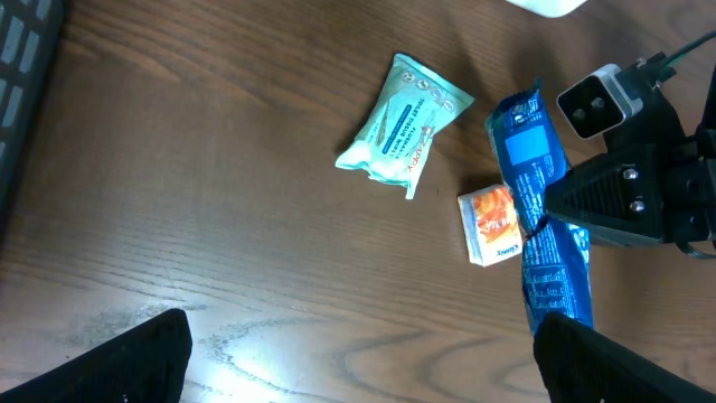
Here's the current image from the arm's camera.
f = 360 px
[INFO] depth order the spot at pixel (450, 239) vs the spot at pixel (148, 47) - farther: the spot at pixel (450, 239)
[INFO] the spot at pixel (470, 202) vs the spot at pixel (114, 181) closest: the spot at pixel (114, 181)
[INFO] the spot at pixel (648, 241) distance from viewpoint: 23 cm
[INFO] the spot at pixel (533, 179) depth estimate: 24 cm
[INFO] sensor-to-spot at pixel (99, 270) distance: 29 cm
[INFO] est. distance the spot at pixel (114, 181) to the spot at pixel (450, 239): 31 cm
